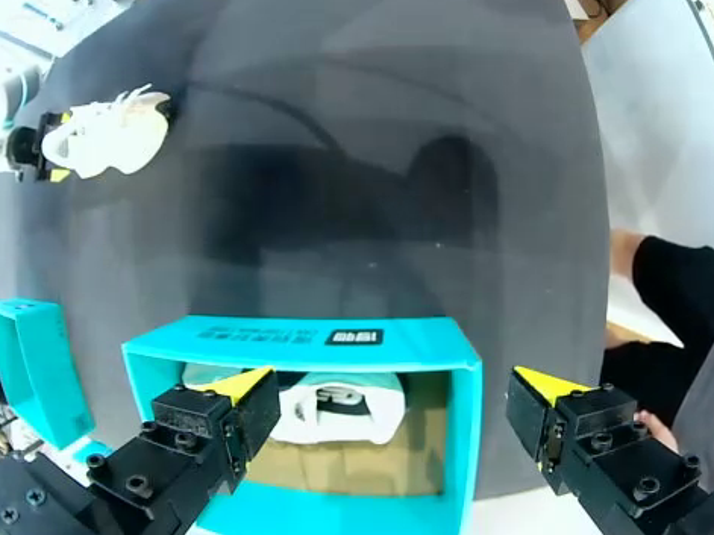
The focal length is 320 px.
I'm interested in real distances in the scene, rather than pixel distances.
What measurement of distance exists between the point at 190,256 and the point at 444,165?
1.185 ft

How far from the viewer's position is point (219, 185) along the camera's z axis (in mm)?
396

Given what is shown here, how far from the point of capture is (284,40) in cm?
36.5

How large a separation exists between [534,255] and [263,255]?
0.34 m

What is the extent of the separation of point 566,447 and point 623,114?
115.2 centimetres

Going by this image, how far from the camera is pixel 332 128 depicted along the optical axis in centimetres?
37.0

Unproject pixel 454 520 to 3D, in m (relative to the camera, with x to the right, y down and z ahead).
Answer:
(0.106, 0.316, 0.291)

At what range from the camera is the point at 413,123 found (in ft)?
1.17

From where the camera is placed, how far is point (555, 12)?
307mm

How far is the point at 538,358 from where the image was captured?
1.204 ft

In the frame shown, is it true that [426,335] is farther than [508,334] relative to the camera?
No

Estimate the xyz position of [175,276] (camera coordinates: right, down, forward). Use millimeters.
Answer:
(-268, 16, 418)

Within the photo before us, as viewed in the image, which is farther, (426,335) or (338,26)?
(338,26)

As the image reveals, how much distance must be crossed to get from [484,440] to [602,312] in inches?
9.81

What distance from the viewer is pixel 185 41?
1.259 feet

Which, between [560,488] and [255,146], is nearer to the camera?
[560,488]

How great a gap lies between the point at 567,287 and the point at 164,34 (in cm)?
77.9

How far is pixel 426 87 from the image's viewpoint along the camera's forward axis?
0.35 m

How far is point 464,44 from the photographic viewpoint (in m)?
0.34

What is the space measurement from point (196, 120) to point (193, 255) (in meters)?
0.20

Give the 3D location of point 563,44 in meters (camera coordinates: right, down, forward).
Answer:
(0.295, -0.330, 0.314)

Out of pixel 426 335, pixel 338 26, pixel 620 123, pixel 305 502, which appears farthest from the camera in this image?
pixel 620 123

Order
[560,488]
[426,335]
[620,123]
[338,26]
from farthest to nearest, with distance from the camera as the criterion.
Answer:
1. [620,123]
2. [338,26]
3. [426,335]
4. [560,488]
